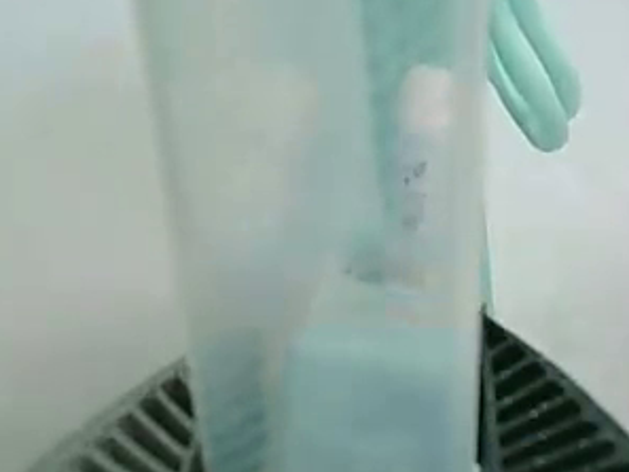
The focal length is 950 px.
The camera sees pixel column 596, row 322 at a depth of 0.263m.
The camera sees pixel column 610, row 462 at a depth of 0.148m.
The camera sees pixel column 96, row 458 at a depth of 0.151m.
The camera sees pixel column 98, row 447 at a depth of 0.153m.
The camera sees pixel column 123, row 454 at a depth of 0.153m.
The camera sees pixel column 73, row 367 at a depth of 0.270m.
